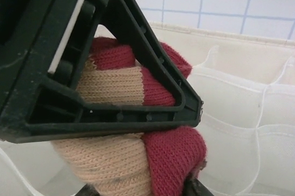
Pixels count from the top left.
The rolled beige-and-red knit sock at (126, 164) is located 0.029 m from the end effector's fingertips.
